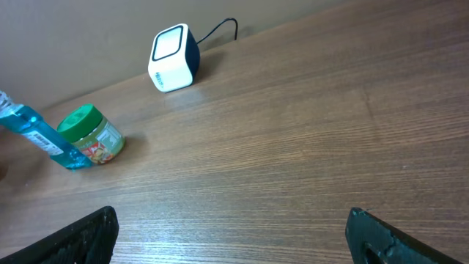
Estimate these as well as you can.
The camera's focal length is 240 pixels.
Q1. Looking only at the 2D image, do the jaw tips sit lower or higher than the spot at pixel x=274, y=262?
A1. higher

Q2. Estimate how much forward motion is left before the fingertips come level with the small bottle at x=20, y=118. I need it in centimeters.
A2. 25.8

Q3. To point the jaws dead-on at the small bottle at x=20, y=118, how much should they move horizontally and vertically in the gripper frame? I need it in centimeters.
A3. left 32.3, down 5.9

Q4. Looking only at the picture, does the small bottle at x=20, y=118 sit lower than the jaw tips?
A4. no

